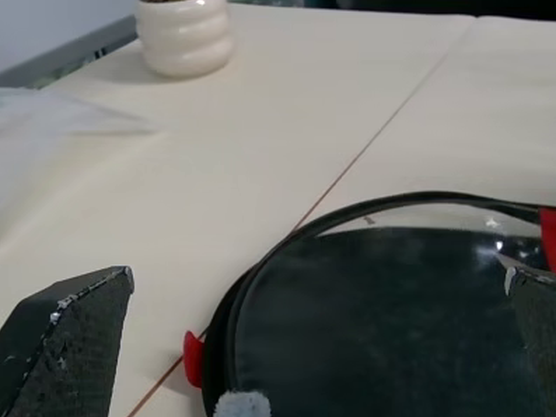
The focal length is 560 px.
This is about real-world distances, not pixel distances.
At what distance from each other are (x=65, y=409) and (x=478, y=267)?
0.24 m

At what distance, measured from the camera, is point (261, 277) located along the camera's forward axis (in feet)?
0.94

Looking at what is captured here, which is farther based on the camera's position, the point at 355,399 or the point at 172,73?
the point at 172,73

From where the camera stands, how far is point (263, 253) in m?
0.32

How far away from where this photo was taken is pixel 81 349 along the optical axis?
0.251 ft

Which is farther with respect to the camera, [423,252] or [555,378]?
[423,252]

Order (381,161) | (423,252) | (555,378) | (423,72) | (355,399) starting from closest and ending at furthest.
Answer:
(555,378), (355,399), (423,252), (381,161), (423,72)

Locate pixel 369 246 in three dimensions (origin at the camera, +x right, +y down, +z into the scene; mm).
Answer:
(49, 22, 301)

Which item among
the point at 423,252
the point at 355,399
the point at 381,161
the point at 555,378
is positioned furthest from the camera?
the point at 381,161

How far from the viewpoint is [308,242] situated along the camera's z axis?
308 mm

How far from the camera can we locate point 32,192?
412mm

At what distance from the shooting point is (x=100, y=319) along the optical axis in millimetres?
85

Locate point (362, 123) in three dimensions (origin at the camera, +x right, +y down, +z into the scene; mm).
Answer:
(68, -68, 452)

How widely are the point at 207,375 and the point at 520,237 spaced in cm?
17.5

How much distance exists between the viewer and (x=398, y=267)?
0.28 metres

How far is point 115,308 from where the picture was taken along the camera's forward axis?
0.303 feet

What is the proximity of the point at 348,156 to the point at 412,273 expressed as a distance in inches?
5.88

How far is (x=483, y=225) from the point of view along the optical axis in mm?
301

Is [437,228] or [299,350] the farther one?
[437,228]

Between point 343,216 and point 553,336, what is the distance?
0.782 feet

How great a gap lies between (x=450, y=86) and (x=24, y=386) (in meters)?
0.49

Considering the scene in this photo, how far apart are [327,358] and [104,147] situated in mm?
301

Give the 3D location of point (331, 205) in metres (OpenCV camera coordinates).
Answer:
(0.034, -0.002, 0.360)
